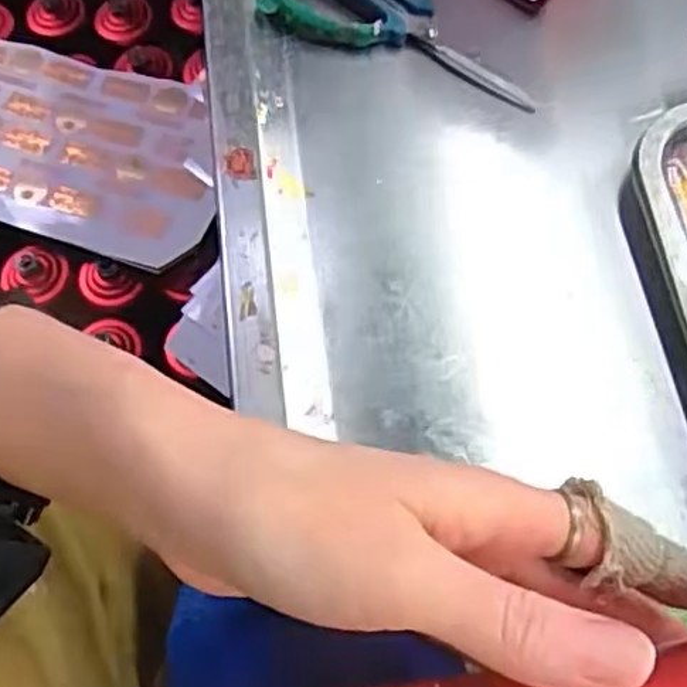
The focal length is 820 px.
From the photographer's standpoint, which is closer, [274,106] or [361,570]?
[361,570]

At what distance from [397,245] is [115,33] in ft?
2.566

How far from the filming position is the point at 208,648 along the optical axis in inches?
11.21

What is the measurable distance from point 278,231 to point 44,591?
0.209 m

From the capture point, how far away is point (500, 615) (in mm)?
192

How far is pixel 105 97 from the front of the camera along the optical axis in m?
0.934

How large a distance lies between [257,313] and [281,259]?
31 mm

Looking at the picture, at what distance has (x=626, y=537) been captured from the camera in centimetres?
24.0

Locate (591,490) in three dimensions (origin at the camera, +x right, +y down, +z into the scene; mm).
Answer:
(73, 43, 244)

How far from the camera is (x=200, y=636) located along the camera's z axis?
28.6cm

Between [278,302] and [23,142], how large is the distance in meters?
0.665

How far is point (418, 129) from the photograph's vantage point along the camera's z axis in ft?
1.433

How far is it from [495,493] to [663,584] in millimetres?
67

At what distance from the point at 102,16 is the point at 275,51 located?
26.24 inches

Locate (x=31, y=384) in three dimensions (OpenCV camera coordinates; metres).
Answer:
(-0.091, 0.012, 0.235)

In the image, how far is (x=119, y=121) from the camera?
928 mm

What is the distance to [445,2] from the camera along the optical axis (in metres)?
0.495

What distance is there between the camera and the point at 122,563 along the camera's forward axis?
45.7 centimetres

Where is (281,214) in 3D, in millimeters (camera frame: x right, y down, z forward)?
(-32, -65, 410)
